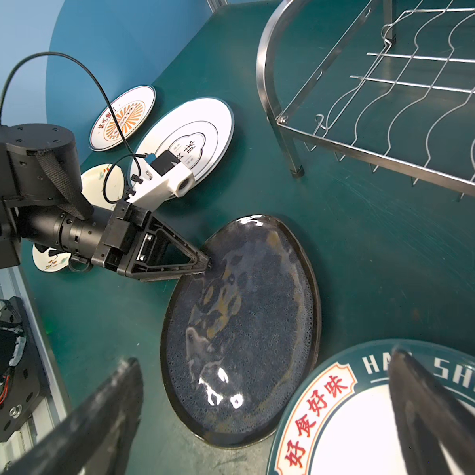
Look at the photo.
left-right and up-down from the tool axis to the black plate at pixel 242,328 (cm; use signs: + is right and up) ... (-1.6, -12.4)
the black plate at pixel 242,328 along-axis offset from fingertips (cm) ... 13.5
